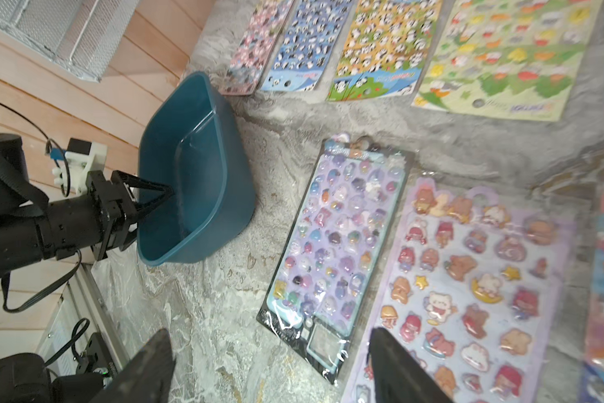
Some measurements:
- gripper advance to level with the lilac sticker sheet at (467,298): 7.5 cm.
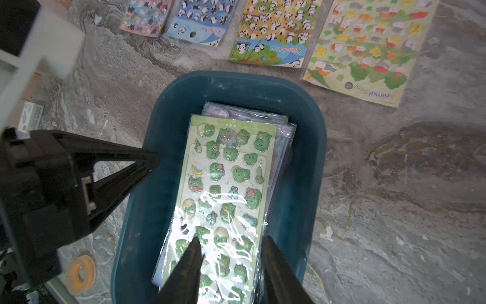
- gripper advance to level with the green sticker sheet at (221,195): 7.7 cm.
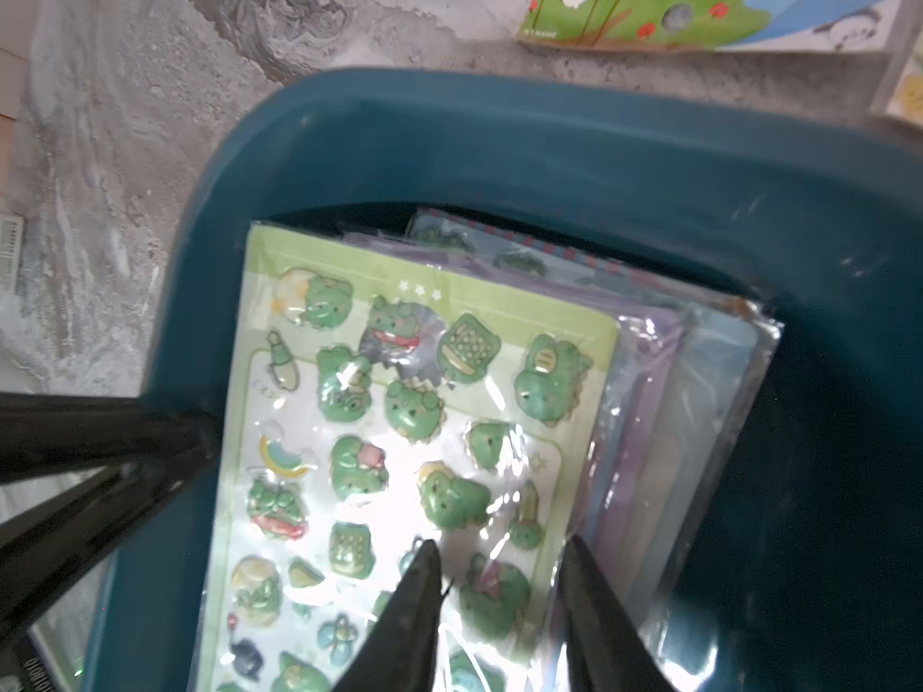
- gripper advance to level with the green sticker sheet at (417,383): 1.6 cm.
